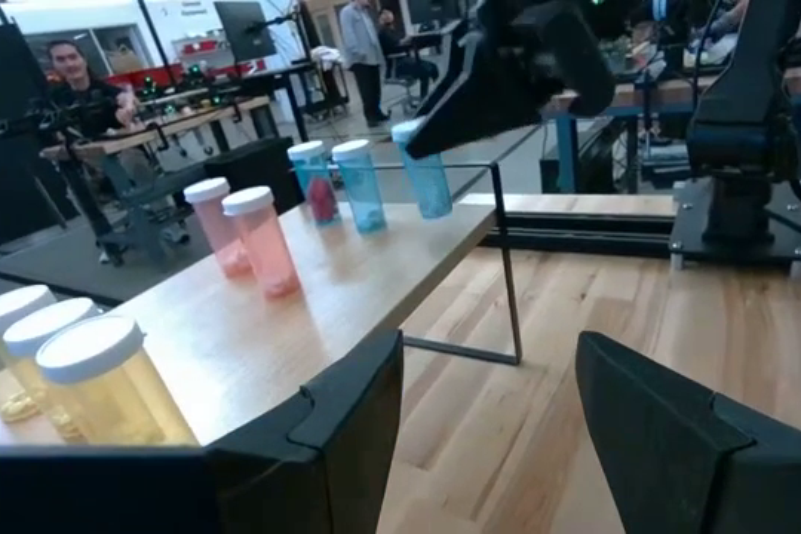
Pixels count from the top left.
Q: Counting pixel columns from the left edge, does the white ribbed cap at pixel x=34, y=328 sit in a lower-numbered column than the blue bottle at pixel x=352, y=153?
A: yes
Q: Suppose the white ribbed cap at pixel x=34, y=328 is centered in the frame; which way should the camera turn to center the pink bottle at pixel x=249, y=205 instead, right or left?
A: right
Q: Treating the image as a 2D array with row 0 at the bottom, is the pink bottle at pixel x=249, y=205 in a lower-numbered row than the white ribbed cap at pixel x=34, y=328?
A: no
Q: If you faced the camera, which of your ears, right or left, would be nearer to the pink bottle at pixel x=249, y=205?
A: right
